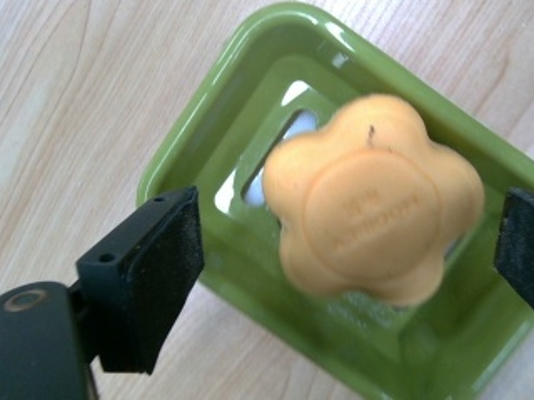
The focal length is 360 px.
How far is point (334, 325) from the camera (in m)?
0.132
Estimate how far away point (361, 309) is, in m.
0.138
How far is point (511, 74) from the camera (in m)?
0.143
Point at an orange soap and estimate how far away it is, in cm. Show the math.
Position in the image: (374, 199)
Endpoints: (294, 138), (441, 281)
Apparent span = sqrt((441 - 294)^2 + (281 - 138)^2) = 205 px
True span: about 6.1 cm
Distance from the camera = focal length * true span / apparent span = 360 * 6.1 / 205 = 10.7 cm
